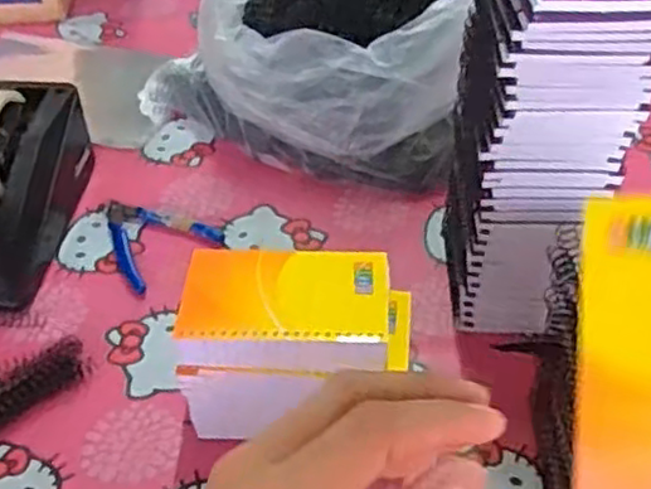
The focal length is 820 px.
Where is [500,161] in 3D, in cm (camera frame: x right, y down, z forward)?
(11.4, -5.4, 52.5)

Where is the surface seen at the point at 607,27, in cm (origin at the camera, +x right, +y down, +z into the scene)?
(15.9, -12.3, 45.0)

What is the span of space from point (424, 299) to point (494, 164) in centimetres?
17.2

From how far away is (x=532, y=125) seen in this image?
0.501m

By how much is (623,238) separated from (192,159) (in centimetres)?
56.4

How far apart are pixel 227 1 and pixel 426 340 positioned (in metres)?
0.392

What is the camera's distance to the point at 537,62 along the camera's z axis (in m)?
0.463

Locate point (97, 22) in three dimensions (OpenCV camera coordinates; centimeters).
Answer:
(-28.9, -28.3, 102.9)

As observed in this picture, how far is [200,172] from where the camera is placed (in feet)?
2.615

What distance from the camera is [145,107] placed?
0.884 m

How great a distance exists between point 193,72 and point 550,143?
45.6 centimetres

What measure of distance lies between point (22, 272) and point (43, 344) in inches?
2.48

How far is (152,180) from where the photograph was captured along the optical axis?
2.602 ft

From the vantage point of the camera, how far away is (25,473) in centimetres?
55.8

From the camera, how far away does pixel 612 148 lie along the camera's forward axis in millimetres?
511

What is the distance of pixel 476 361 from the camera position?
0.627 meters

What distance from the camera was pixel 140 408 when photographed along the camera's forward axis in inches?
23.43

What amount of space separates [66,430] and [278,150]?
12.67 inches
